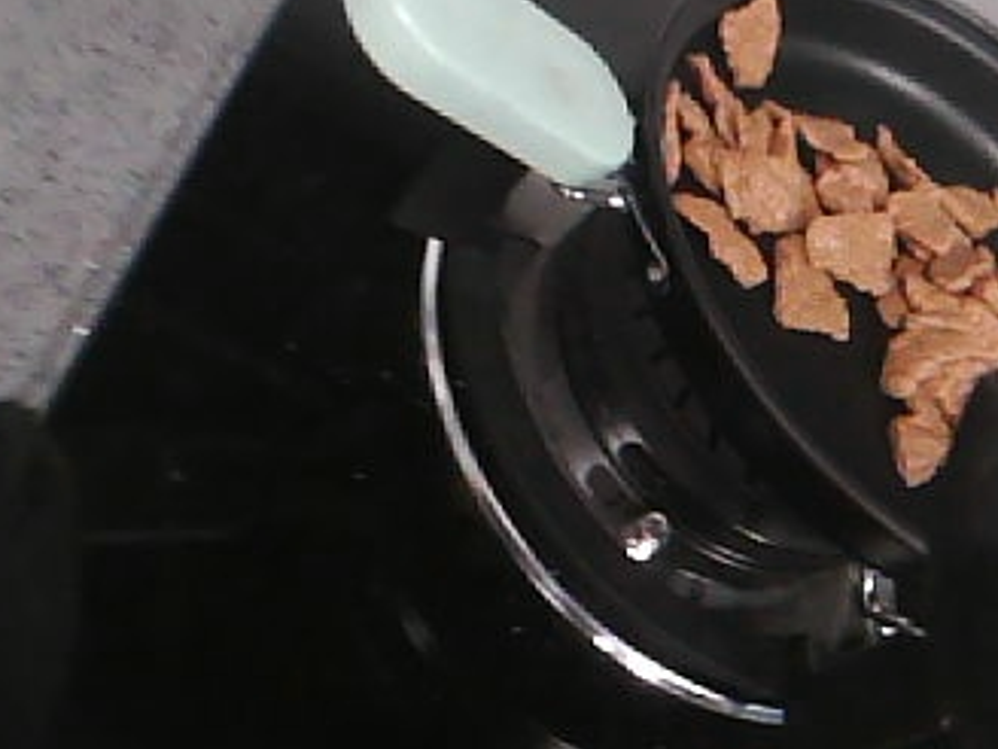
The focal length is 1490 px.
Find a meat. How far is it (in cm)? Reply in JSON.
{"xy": [750, 31], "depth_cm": 35.1}
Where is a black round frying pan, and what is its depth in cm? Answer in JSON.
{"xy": [880, 50], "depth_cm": 38.2}
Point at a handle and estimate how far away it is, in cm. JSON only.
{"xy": [454, 35], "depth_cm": 24.0}
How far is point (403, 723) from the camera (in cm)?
29.8
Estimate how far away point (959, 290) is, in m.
0.335
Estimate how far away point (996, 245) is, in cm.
37.8
